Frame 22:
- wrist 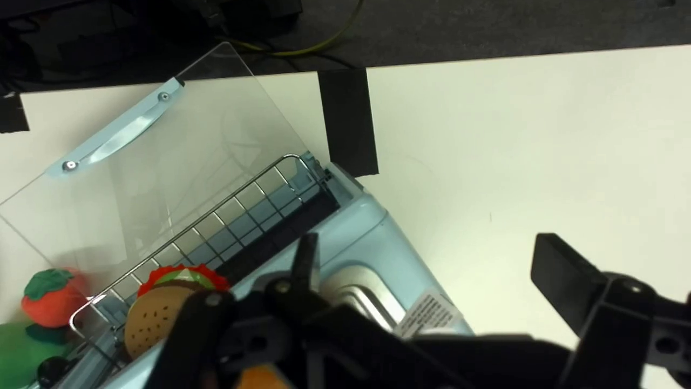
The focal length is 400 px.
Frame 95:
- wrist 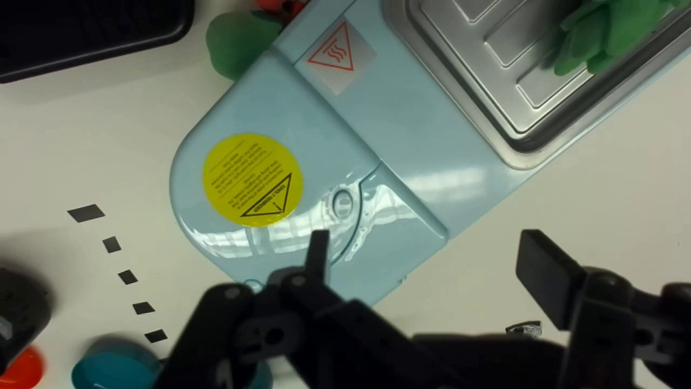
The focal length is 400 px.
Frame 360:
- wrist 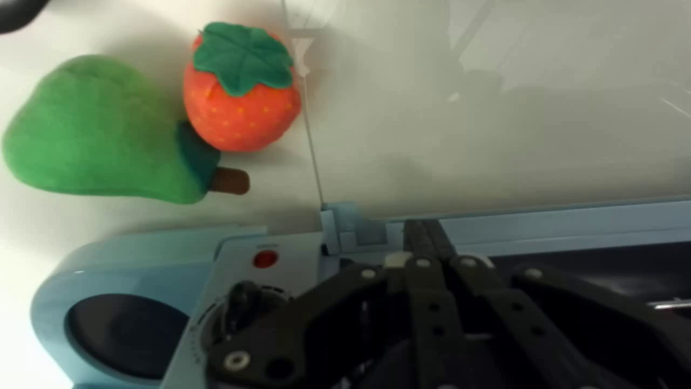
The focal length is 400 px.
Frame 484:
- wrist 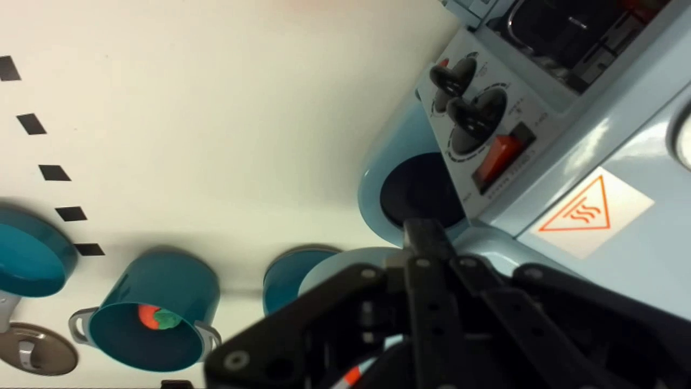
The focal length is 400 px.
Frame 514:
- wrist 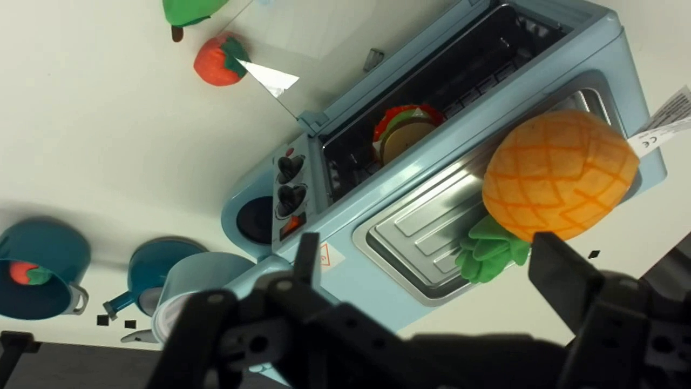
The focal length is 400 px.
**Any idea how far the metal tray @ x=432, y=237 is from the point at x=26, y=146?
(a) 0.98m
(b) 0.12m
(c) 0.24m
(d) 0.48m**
d

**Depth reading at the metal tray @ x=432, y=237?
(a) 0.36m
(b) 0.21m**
a

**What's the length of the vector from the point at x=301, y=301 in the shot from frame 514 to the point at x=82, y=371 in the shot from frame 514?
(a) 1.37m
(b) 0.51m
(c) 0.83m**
a

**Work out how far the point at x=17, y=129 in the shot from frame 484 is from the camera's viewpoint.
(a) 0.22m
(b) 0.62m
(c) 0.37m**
c

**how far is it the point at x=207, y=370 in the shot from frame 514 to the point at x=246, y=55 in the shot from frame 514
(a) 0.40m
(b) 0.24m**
a

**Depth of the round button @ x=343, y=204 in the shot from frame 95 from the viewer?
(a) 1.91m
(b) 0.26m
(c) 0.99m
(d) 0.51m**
b

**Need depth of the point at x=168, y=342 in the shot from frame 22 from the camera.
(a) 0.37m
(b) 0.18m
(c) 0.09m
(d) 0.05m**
c

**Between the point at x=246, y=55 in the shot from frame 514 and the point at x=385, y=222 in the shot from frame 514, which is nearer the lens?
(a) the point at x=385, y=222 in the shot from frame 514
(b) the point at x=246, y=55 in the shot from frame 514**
a

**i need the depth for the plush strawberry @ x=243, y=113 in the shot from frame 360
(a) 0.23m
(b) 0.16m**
b

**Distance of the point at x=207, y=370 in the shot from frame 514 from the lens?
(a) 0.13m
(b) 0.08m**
b

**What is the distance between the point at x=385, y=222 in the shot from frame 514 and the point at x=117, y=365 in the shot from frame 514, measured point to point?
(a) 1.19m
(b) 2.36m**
a

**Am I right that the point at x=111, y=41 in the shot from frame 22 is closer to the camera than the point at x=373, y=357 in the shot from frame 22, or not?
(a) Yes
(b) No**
b

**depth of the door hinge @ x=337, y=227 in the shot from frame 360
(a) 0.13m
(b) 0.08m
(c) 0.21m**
c

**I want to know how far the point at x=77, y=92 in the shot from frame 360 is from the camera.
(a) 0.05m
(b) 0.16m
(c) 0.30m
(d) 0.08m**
b

